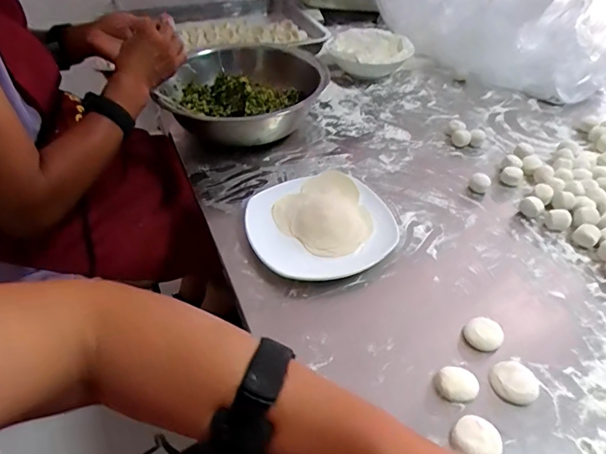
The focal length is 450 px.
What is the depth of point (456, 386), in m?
0.41
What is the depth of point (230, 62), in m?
0.71
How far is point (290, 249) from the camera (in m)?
0.54
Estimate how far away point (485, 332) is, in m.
0.45
